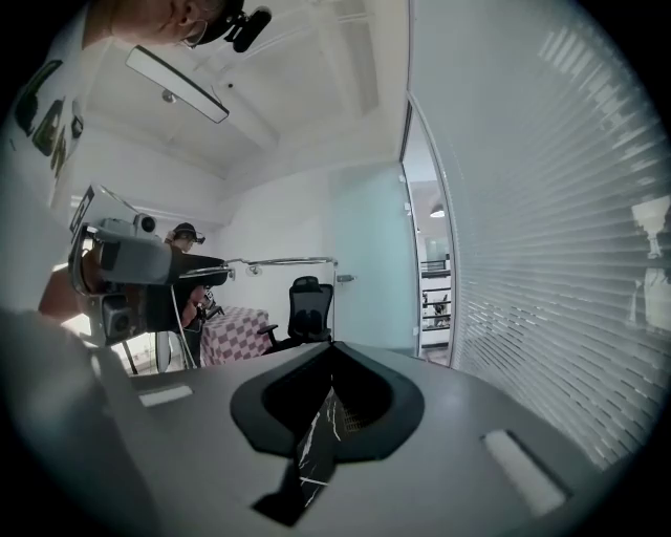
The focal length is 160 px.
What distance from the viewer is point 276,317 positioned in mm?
2069

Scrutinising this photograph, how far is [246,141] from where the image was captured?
1985 millimetres

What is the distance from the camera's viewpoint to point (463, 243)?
25.01 inches

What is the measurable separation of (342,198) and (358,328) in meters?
1.56

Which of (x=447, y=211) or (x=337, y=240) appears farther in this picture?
(x=337, y=240)

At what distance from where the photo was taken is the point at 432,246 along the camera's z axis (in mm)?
3857

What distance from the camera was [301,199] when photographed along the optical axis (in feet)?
6.37

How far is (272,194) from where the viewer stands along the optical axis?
207.4 cm

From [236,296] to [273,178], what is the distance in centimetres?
190.8

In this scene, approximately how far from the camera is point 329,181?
1.84 m

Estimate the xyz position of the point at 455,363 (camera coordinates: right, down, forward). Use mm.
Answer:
(688, 568, 694)

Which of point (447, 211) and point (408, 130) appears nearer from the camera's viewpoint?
point (447, 211)

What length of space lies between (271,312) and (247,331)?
0.85 metres

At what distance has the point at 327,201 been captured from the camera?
1.85m

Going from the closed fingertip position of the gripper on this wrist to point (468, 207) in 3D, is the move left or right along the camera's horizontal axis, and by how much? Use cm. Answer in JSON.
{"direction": "right", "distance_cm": 58.7}

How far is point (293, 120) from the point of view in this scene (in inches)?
73.18

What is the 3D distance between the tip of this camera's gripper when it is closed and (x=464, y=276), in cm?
83.7

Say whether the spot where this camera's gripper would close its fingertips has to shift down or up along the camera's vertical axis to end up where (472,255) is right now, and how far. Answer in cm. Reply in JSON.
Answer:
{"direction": "up", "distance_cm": 9.5}

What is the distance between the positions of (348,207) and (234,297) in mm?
2211

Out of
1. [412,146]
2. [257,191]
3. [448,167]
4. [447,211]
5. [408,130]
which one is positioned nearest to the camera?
[448,167]

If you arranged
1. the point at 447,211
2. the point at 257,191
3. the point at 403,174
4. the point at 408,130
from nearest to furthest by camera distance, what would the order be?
the point at 447,211
the point at 408,130
the point at 403,174
the point at 257,191

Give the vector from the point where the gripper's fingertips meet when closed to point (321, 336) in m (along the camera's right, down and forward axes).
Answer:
(-0.112, 0.533, 1.121)

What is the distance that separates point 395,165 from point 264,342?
2430mm

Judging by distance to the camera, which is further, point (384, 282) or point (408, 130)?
point (384, 282)

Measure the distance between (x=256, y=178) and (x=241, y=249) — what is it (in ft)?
3.76

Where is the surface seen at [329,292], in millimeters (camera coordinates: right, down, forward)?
(-62, 275, 1573)

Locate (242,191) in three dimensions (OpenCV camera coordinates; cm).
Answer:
(-153.3, -120.9, 225.1)
